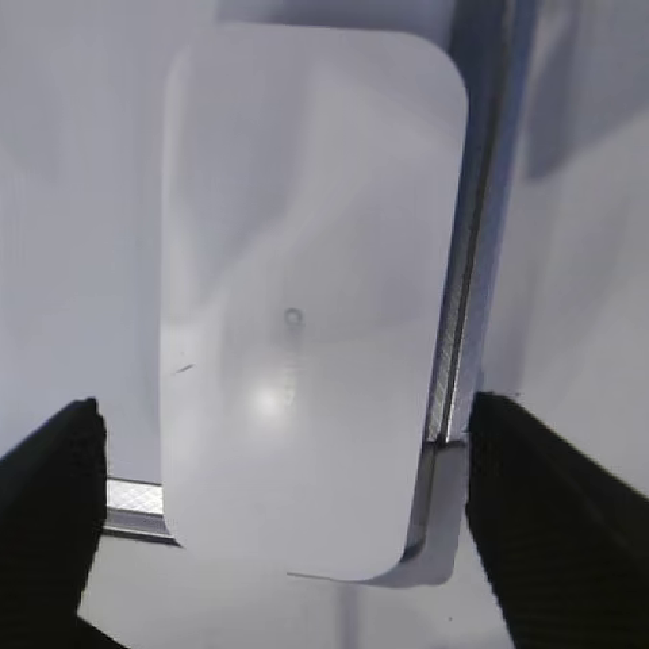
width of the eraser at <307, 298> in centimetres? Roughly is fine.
From the image, the width of the eraser at <307, 298> is estimated at 6 centimetres.

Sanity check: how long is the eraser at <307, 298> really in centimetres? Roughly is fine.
Based on the photo, the length of the eraser at <307, 298> is estimated at 13 centimetres.

